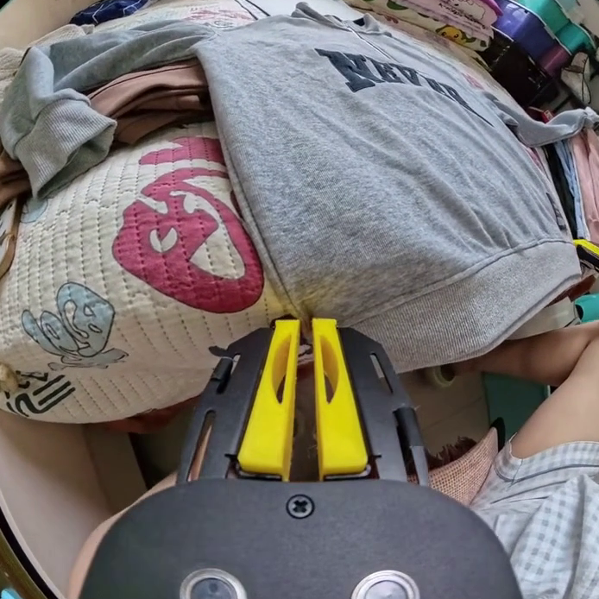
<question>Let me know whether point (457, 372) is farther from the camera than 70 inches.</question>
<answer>No.</answer>
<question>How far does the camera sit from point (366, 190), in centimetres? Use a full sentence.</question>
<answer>Point (366, 190) is at a depth of 20.6 centimetres.</answer>
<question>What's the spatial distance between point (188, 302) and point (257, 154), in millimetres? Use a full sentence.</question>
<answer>distance from point (188, 302) to point (257, 154) is roughly 135 millimetres</answer>
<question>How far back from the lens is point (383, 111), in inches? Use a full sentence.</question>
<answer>Seen from the camera, point (383, 111) lies at a depth of 10.8 inches.</answer>
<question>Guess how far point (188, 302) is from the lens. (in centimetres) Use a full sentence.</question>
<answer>In this image, the depth of point (188, 302) is roughly 17.6 centimetres.</answer>
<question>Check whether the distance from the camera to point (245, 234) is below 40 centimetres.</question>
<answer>Yes.</answer>
